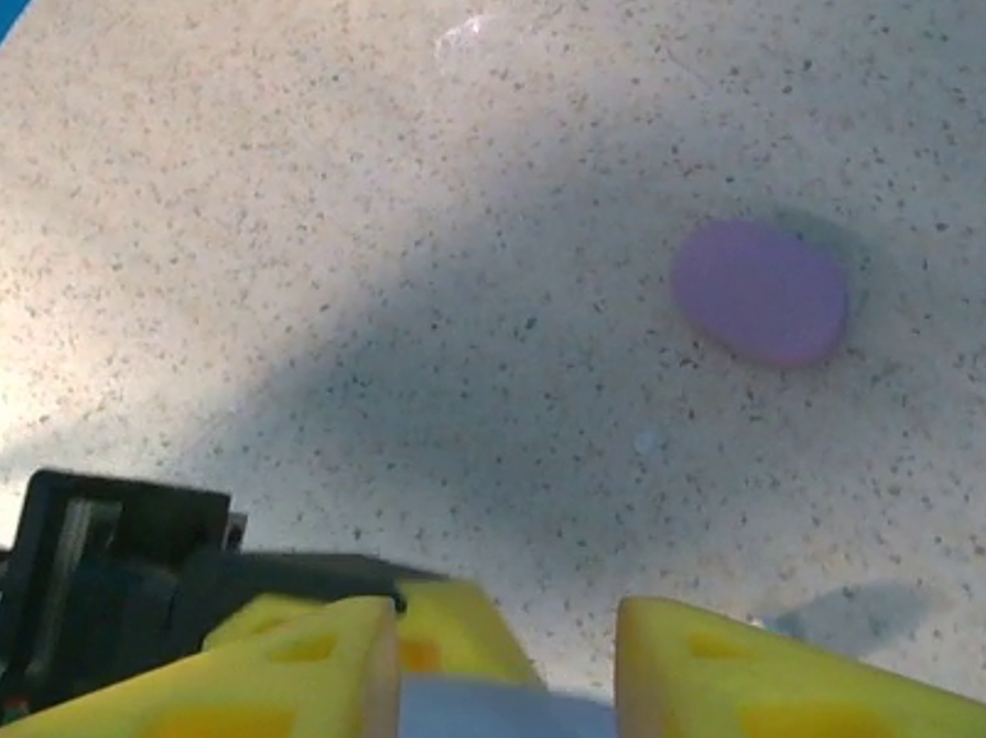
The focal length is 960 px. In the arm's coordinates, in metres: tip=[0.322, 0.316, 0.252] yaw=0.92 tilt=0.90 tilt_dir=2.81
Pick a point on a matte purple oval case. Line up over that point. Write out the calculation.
Matte purple oval case: pixel (759, 290)
Where the gripper would land: (789, 662)
Offset right in the picture ≈ 0.007 m (as if seen from straight overhead; perspective puts the point's pixel left of the landing spot)
Offset up in the picture ≈ 0.115 m
Picture right, in the arm's axes = (cos(yaw), sin(yaw)) = (cos(0.92), sin(0.92)) = (0.606, 0.796)
Picture up, in the arm's axes = (-sin(yaw), cos(yaw)) = (-0.796, 0.606)
Move = offset right × picture right + offset up × picture up = 0.007 × (0.606, 0.796) + 0.115 × (-0.796, 0.606) = (-0.087, 0.075) m
Target = tip + move = (0.322, 0.316) + (-0.087, 0.075) = (0.235, 0.391) m
Length of the move = √((-0.087)² + 0.075²) = 0.115 m
Lined up already (within 0.02 m)? 0.115 ≥ 0.02, so no
